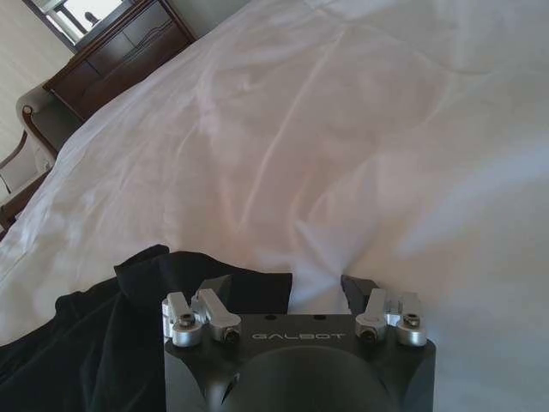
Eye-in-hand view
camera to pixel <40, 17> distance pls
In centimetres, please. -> 265.6 centimetres
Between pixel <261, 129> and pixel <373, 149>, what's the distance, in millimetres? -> 161 millimetres
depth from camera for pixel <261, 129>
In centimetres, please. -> 39.2 centimetres
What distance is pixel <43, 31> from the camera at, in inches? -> 108.0 inches
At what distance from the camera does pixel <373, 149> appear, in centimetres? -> 27.0 centimetres
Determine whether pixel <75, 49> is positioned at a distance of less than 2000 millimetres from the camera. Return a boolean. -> false
